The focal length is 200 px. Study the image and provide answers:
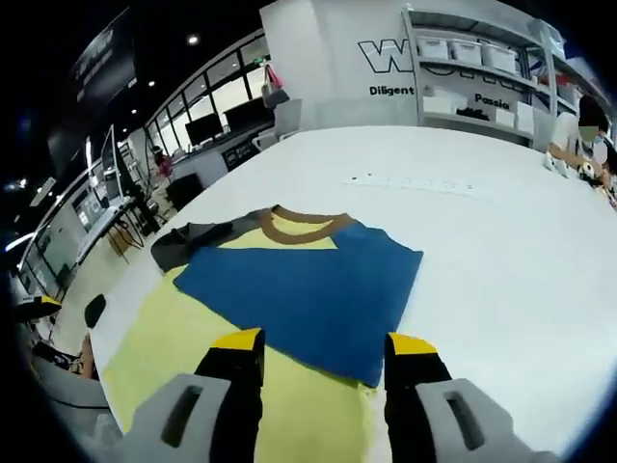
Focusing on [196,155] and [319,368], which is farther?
[196,155]

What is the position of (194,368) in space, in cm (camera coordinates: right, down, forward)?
(-13.0, 13.1, 14.8)

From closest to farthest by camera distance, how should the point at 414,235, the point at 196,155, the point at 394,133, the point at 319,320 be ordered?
the point at 319,320
the point at 414,235
the point at 394,133
the point at 196,155

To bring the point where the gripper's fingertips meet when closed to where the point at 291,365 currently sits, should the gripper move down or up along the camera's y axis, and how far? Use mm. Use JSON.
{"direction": "down", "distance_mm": 48}

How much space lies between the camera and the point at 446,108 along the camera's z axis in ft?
4.21

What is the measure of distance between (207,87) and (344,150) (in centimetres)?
433.2

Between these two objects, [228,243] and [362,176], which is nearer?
[228,243]

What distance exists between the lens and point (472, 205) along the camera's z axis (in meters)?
0.26

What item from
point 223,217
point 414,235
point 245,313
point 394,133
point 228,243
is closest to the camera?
point 245,313

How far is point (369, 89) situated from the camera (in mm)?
1874

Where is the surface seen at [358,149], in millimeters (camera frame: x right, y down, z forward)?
(107, -263, 534)

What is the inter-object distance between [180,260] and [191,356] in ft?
0.59

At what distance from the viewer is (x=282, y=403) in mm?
121

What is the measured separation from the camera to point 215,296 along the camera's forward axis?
0.717 feet

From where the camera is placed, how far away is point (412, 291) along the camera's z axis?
0.18 meters

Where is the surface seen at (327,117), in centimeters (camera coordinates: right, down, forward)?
(3.4, -65.9, 93.1)

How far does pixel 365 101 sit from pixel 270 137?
1514 mm

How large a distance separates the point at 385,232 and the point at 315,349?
0.16 meters

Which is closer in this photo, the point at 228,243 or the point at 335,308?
the point at 335,308

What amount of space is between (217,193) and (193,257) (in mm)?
286

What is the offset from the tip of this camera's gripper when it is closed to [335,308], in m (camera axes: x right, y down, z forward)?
(0.003, 0.006, 0.052)

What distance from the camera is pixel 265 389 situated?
0.13 m

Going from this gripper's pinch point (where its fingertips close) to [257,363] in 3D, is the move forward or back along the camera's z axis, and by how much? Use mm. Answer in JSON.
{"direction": "back", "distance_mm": 55}

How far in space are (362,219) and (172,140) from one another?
20.134ft

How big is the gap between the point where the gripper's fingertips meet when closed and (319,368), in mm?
50

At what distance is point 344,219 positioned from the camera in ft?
0.91

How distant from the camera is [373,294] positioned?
0.594 feet
